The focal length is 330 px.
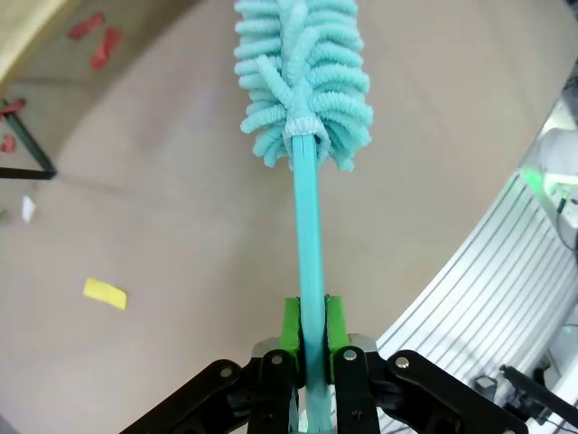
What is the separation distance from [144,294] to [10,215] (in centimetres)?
20.1

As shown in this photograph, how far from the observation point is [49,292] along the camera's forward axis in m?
0.300

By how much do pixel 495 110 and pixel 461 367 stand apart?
467 mm

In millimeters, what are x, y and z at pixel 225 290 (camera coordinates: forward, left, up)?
(326, 69, -69)

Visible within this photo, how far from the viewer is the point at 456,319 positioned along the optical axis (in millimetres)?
526

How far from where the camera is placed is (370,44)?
0.323m

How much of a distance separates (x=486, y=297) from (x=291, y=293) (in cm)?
41.9

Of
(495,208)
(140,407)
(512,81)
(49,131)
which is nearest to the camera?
(49,131)

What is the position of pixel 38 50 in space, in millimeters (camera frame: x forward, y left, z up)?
(273, 312, 212)

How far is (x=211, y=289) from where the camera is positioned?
324mm

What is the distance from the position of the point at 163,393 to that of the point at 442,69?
507 mm

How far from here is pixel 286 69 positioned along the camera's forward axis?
12.1 centimetres

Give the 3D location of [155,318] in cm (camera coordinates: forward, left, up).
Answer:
(31.9, 14.6, -10.2)

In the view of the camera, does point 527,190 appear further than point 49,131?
Yes

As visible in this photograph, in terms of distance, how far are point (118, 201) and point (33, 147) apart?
134 millimetres

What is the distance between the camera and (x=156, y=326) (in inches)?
12.60

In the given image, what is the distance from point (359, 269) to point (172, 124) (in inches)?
9.66

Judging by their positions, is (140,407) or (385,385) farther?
(140,407)

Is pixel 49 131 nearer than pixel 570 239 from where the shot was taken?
Yes

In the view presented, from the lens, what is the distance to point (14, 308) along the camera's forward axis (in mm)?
294

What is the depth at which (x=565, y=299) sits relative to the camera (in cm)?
57.2

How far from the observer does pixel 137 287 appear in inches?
12.37

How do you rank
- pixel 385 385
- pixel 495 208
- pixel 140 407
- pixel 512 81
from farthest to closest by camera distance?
pixel 495 208 > pixel 512 81 > pixel 140 407 > pixel 385 385
